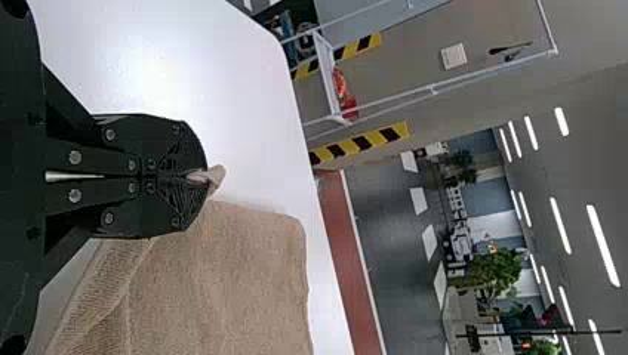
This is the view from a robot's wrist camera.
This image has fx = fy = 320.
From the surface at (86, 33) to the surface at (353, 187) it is 10.5 feet.
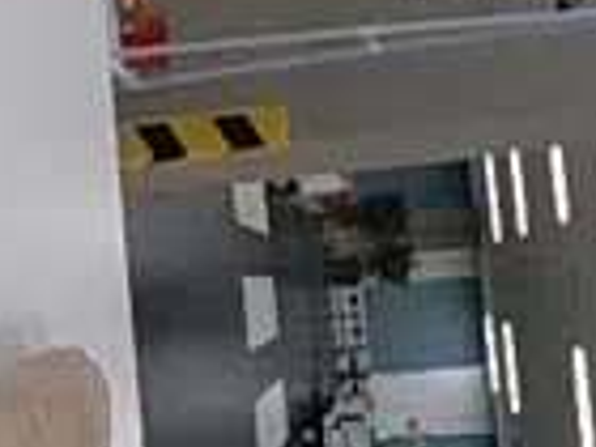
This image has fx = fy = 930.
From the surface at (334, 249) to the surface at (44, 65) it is 36.3 feet.
